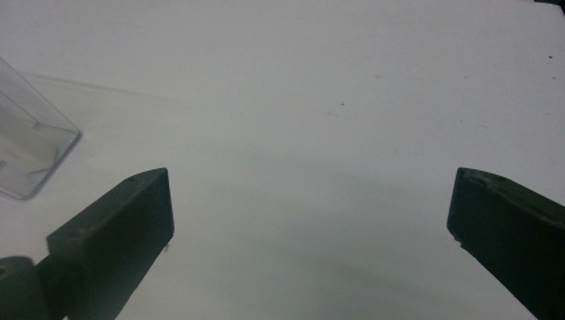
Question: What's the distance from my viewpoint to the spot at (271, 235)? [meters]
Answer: 0.165

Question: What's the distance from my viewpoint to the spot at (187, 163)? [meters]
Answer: 0.197

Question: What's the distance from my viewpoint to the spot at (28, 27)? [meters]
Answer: 0.316

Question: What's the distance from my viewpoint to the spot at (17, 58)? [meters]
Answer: 0.287

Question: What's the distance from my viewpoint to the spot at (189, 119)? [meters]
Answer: 0.218

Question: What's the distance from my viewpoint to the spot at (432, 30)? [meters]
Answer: 0.245

